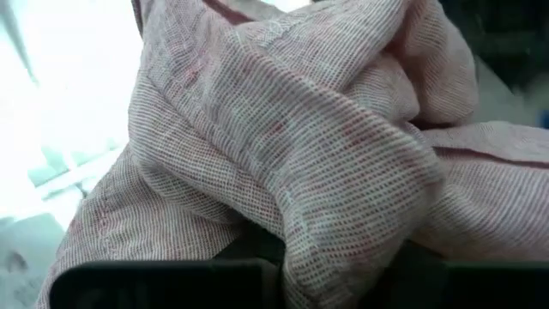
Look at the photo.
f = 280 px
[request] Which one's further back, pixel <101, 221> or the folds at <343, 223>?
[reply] pixel <101, 221>
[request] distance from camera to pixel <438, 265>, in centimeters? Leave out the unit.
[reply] 3.7
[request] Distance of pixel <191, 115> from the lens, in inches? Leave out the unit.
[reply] 3.4
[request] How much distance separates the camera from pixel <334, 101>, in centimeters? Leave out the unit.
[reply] 6.7
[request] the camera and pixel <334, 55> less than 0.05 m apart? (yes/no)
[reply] no
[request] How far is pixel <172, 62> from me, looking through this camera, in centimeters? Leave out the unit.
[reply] 9.0
